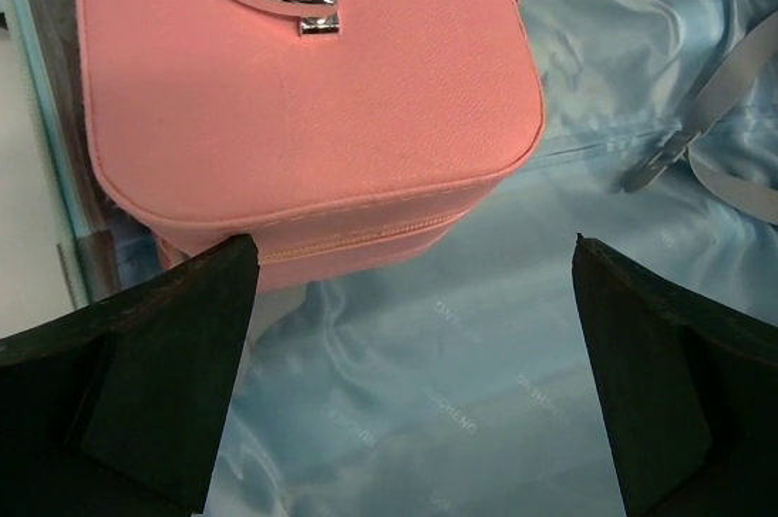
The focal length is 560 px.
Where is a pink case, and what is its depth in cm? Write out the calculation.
Location: (343, 147)
Edges: (82, 71), (524, 34)
Span in the image = √((524 - 82)² + (71 - 34)²) = 444 px
Real span ≈ 12.2 cm
Distance from the camera = focal length × real span / span in the image = 560 × 12.2 / 444 = 15.4 cm
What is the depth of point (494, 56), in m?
0.17
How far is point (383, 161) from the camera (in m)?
0.15
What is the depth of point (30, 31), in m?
0.18
